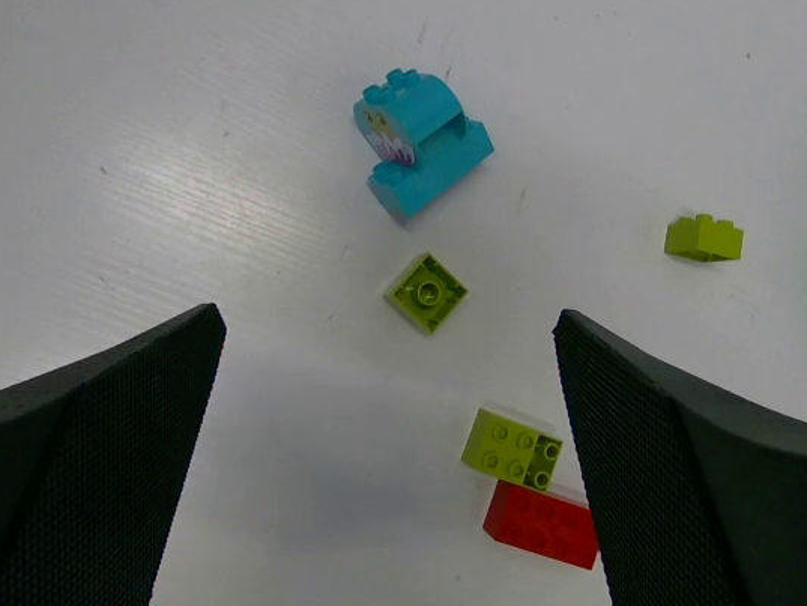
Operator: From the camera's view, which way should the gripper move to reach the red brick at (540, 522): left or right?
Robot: right
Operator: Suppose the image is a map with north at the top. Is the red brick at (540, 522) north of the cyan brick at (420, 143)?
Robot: no
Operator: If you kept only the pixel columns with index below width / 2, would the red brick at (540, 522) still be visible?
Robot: no
